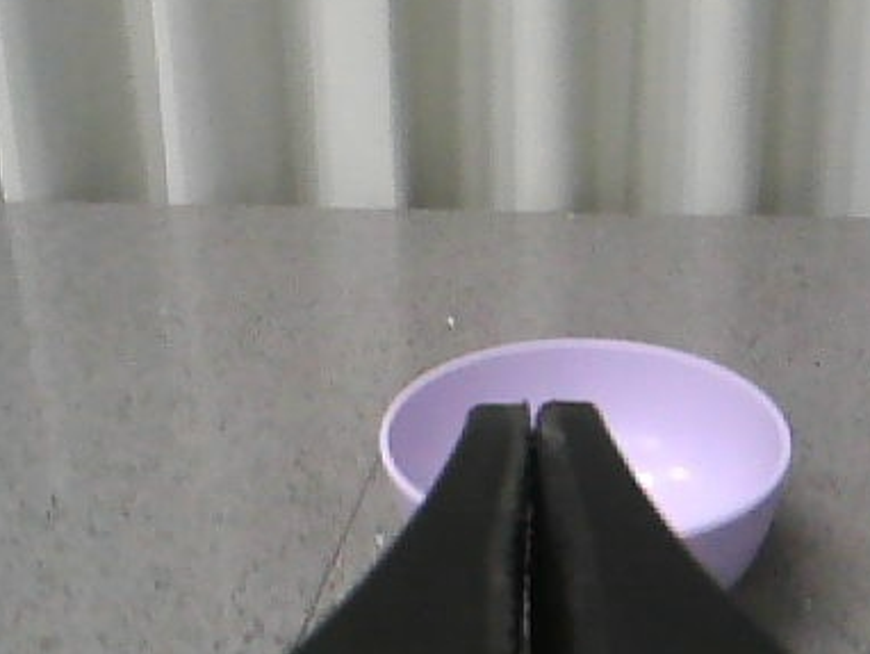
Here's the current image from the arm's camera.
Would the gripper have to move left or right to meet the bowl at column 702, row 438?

Right

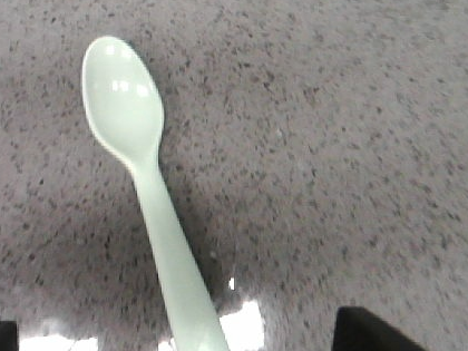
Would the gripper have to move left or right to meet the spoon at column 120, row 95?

Left

